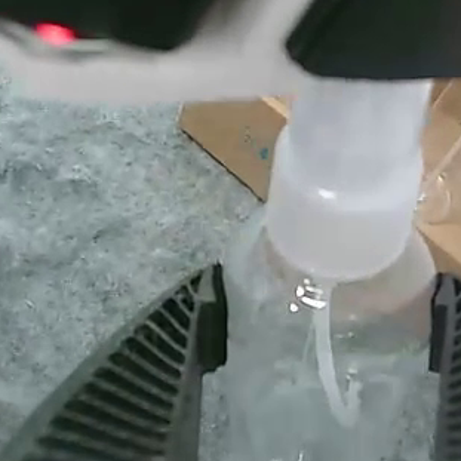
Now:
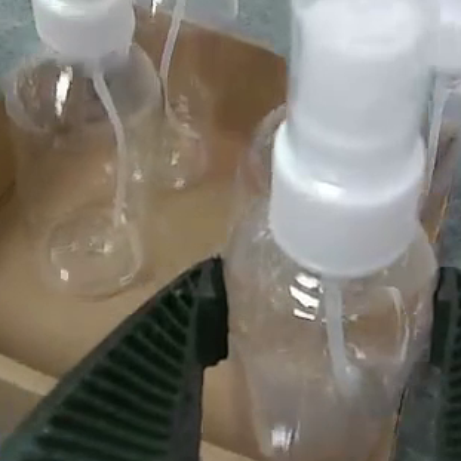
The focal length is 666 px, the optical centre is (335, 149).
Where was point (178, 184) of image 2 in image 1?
hidden
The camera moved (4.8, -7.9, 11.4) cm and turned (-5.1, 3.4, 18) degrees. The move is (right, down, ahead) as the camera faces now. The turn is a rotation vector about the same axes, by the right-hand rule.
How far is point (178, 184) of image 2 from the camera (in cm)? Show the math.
Same point in image 1: hidden, so can't triangulate
Estimated depth ≈ 27.6 cm
